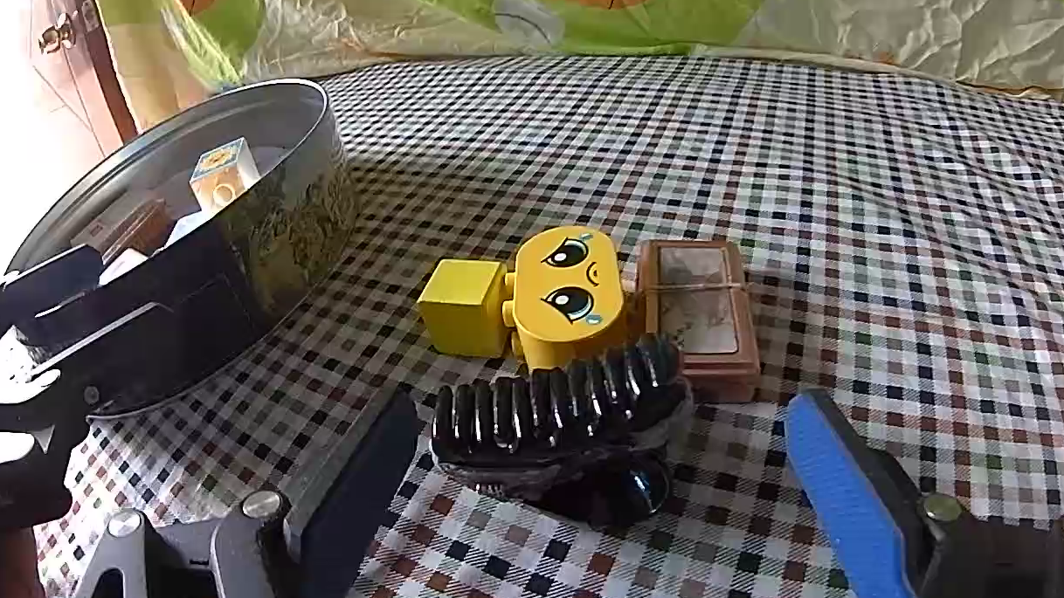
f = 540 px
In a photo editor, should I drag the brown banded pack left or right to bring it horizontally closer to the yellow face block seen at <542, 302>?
left

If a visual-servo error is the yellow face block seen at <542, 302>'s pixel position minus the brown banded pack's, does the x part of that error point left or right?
left

